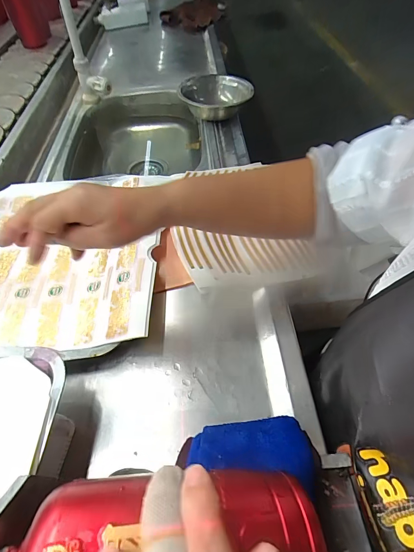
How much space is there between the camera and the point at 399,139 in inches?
9.95

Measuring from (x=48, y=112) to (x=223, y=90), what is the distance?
0.461 m

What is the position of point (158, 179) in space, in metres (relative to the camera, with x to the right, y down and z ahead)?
(-0.086, -0.171, 0.543)

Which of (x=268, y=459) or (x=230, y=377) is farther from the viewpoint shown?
(x=230, y=377)

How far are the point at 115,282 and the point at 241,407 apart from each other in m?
0.219

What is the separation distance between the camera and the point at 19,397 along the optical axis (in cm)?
29.5

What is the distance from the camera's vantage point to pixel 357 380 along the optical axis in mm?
239

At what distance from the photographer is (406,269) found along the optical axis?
234mm

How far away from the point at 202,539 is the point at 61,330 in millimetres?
308

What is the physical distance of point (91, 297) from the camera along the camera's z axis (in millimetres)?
412

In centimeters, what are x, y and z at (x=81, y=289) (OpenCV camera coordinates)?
(-17.5, 1.8, 42.8)

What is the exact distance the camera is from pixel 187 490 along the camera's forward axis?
16.0 cm

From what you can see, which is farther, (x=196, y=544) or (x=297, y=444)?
(x=297, y=444)

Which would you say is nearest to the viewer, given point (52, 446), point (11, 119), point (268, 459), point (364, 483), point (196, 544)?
point (196, 544)

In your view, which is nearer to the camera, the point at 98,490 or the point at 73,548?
the point at 73,548

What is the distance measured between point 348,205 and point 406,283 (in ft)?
0.334

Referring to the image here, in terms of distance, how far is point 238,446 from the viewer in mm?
253

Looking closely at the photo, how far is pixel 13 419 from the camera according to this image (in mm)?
285

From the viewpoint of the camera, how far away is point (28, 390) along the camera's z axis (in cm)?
29.6

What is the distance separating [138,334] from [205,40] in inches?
50.02

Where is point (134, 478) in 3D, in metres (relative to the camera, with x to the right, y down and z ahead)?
(-0.047, 0.133, 0.202)

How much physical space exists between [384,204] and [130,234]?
0.216 meters

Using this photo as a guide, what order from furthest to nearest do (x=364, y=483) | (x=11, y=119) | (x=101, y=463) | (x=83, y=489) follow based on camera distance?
(x=11, y=119) → (x=101, y=463) → (x=364, y=483) → (x=83, y=489)
